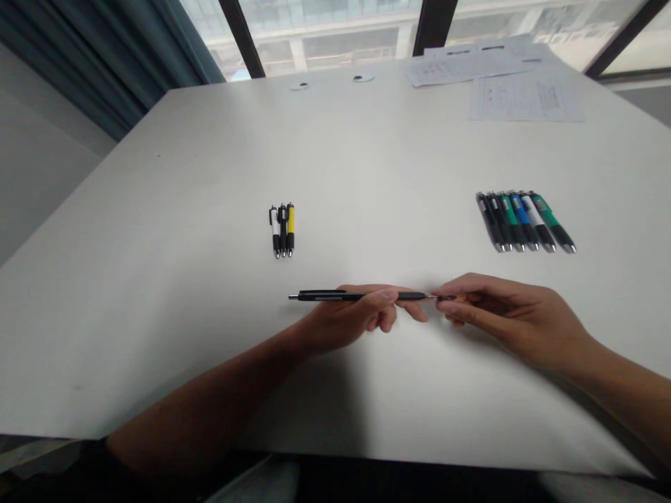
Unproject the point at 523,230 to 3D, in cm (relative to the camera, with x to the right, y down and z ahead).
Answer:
(26.7, -4.0, 32.1)

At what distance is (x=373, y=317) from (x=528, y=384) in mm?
172

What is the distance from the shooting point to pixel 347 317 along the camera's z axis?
0.654ft

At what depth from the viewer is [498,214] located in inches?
13.34

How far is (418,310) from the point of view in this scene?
22.2 centimetres

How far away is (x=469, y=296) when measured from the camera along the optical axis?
23.6cm

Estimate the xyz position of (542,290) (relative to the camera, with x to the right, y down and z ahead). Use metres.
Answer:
(0.173, 0.044, 0.190)

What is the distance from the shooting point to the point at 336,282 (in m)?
0.302

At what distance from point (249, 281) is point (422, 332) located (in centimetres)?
24.5

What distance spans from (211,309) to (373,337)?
218mm

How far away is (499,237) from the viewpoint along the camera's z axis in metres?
0.316

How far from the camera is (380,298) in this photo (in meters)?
0.194

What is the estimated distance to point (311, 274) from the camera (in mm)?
315

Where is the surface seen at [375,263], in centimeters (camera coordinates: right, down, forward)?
(6.1, 2.5, 33.8)

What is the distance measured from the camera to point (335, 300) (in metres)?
0.209
